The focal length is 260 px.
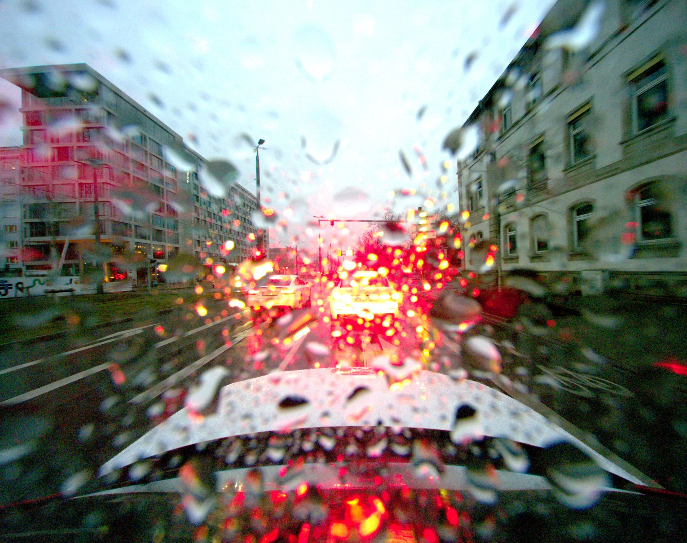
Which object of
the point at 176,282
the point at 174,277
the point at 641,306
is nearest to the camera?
the point at 641,306

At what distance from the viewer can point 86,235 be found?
43.2 meters

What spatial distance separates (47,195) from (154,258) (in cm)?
1733

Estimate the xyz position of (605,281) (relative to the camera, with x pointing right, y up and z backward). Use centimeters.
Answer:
(948, -42, -947)

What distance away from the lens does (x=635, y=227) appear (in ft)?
28.8

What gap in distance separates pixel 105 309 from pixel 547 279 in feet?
68.3

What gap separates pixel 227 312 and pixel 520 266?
15.4 m

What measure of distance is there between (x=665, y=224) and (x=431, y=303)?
27.3ft

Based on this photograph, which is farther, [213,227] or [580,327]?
[213,227]

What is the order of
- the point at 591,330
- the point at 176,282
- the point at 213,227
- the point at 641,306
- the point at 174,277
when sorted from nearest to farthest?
the point at 591,330 < the point at 641,306 < the point at 174,277 < the point at 176,282 < the point at 213,227

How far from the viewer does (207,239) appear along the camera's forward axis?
6884cm

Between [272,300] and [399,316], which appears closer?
[399,316]

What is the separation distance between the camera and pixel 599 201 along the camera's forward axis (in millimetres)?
9844

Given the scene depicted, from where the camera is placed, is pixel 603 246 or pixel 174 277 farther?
pixel 174 277

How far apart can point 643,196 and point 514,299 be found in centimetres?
541

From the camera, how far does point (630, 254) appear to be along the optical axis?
28.9 feet

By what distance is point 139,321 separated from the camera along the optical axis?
27.4ft

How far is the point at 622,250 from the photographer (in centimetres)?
910

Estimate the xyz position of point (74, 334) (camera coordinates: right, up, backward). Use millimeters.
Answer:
(-7031, -1633, -6591)

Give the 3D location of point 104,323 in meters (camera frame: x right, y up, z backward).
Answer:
(-7.06, -1.53, -7.46)

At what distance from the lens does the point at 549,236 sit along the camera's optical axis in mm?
12462

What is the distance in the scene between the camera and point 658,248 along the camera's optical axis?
800 cm

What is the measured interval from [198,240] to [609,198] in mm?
73880
